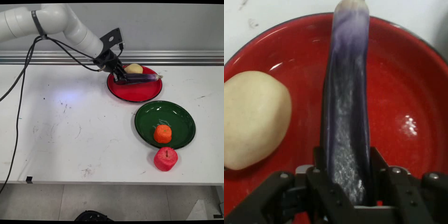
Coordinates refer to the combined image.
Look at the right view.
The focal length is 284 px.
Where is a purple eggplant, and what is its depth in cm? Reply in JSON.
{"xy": [346, 91], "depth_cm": 17.8}
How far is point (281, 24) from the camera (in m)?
0.29
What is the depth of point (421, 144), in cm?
26.0
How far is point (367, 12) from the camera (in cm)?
19.6
